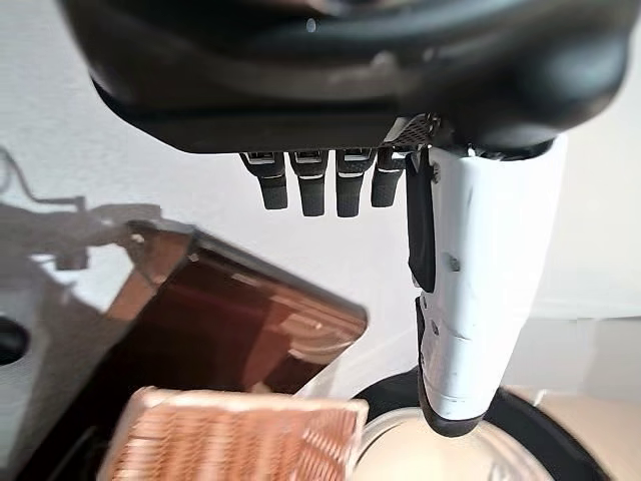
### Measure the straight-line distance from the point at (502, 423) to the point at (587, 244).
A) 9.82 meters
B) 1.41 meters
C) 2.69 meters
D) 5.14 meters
B)

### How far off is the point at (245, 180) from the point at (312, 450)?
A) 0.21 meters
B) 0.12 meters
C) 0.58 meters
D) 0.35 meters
C)

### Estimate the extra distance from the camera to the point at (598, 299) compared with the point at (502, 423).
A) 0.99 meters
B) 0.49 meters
A)

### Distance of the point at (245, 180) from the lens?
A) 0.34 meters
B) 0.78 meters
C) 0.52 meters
B)

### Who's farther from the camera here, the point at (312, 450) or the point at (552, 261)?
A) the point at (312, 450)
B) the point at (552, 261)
B)

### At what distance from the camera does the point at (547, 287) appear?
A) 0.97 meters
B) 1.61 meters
B)

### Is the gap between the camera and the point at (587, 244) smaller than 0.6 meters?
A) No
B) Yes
A)

